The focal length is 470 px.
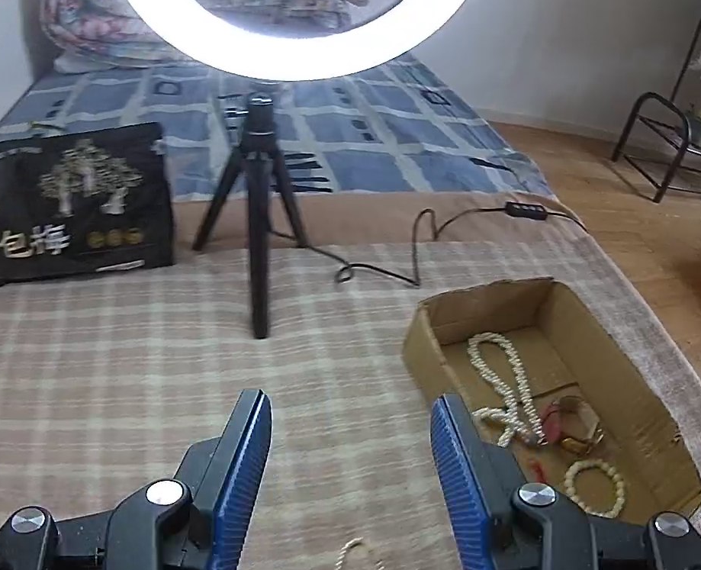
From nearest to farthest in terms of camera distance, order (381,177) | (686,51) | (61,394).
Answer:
(61,394), (381,177), (686,51)

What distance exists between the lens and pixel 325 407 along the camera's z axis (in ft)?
1.19

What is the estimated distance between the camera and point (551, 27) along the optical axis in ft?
5.08

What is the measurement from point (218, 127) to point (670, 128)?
1897 mm

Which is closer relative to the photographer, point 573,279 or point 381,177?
point 573,279

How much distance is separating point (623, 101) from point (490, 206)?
71.31 inches

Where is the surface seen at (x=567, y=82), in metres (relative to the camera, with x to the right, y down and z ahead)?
(0.932, -0.868, 1.739)

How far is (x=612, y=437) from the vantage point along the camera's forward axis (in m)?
0.37

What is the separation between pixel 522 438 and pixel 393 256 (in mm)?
245

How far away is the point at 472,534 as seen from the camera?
74 millimetres

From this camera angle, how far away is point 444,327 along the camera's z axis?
413mm

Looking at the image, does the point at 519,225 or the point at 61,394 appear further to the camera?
the point at 519,225

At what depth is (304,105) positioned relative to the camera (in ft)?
2.76

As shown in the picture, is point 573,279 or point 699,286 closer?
point 573,279

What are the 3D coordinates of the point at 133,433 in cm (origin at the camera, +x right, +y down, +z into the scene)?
(-16.2, 11.2, 31.5)

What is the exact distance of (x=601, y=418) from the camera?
0.39m

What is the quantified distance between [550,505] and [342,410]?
0.30 meters

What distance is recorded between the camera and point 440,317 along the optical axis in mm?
402

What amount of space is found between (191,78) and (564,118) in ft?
5.46

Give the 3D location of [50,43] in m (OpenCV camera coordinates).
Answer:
(-0.758, -0.610, 0.898)

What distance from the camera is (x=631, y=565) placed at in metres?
0.06

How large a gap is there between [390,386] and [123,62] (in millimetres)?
938

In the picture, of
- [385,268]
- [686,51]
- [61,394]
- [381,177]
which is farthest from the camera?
[686,51]
